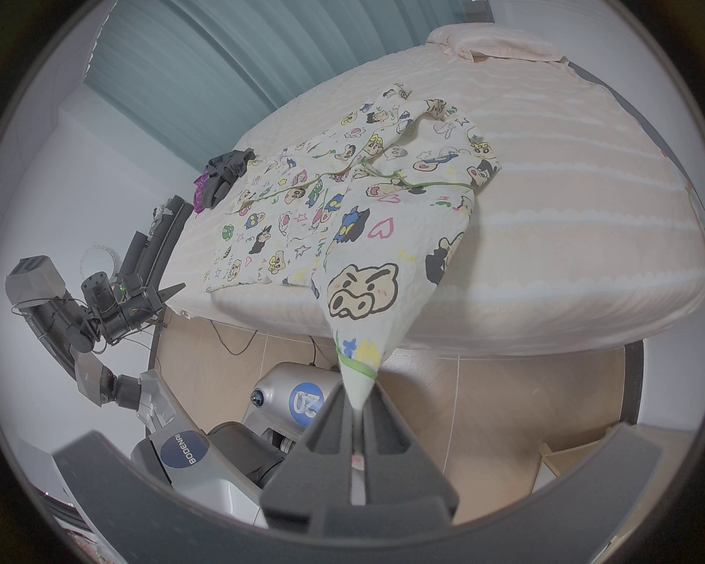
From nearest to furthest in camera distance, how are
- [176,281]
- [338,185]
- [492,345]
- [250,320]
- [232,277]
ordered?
[492,345] → [338,185] → [232,277] → [250,320] → [176,281]

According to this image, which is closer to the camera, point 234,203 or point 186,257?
point 234,203

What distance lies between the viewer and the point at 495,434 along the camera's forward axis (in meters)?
0.350

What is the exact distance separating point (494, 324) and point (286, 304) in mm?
264

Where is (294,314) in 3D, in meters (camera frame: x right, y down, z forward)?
(-0.088, 0.049, 0.282)

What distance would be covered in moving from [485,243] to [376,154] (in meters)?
0.233

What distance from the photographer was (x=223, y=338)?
3.328ft

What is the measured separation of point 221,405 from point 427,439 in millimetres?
1074

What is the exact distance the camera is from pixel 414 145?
25.0cm

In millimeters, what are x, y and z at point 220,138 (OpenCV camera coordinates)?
(-1422, -1546, 1478)

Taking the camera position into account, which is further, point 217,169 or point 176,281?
point 217,169

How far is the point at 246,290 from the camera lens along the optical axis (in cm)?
32.2

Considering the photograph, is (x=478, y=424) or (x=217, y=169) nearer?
(x=478, y=424)

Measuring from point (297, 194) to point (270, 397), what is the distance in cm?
46.4

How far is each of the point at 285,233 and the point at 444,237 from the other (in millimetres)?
259

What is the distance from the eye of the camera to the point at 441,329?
197 millimetres

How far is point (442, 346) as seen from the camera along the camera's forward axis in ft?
0.793

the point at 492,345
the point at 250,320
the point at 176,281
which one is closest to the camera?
the point at 492,345

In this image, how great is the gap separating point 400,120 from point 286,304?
1.140 feet

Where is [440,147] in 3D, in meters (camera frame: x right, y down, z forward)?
(0.125, -0.192, 0.221)

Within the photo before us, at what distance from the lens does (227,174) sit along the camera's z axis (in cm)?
61.4

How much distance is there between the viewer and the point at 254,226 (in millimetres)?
366

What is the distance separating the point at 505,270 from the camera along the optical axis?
148 mm
